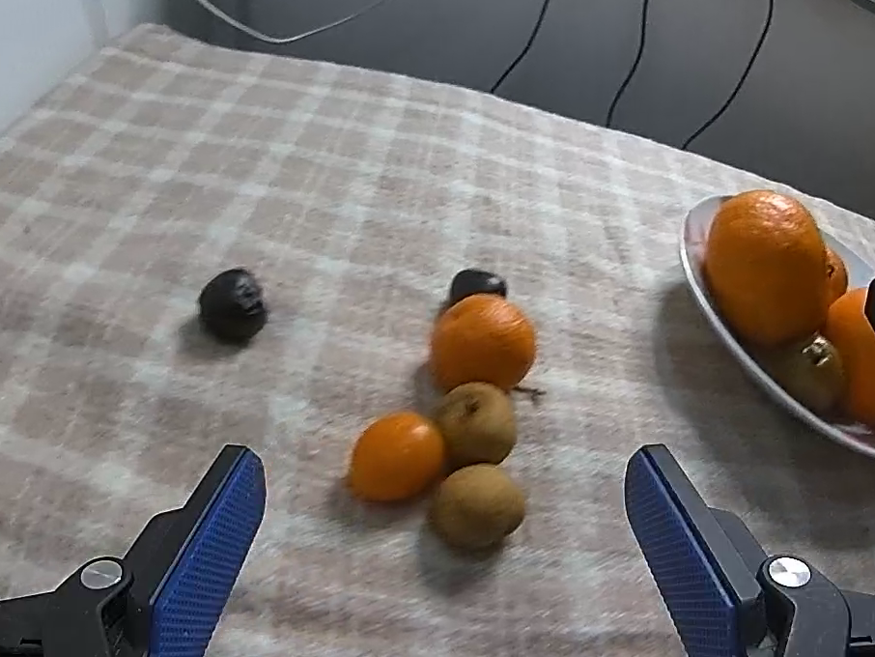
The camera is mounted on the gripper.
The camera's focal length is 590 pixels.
For someone looking through this camera's viewfinder, is the plate at (756, 375) on their left or right?
right
From the point of view of a person staring straight into this camera, is the plate at (756, 375) toward their left or right?
left
